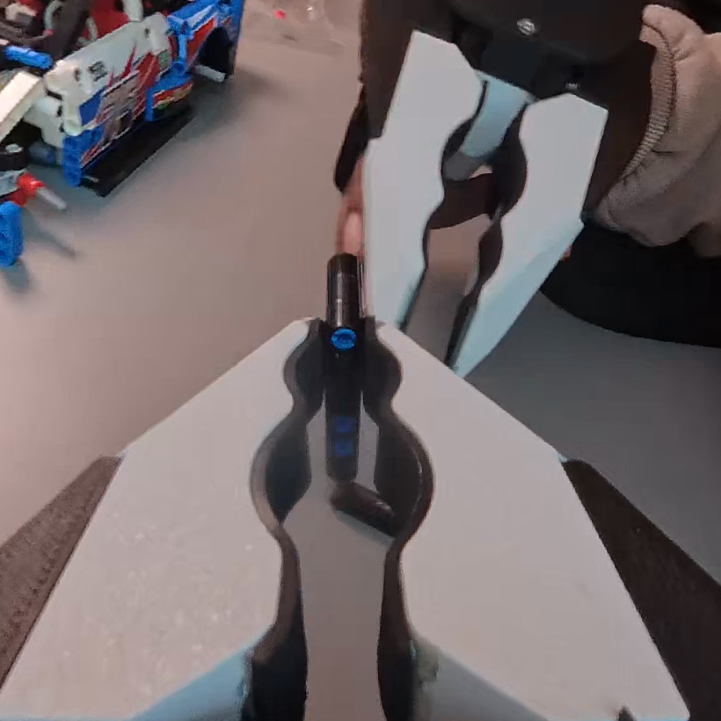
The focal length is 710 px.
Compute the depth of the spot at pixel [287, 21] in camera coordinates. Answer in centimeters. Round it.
51 cm
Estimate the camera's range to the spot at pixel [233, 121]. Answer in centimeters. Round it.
40 cm
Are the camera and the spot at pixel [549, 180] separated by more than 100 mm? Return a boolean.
true
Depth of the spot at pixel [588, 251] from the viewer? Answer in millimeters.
370 mm
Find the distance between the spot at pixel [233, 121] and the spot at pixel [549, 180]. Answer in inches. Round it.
9 in
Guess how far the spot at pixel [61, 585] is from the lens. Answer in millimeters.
75 mm
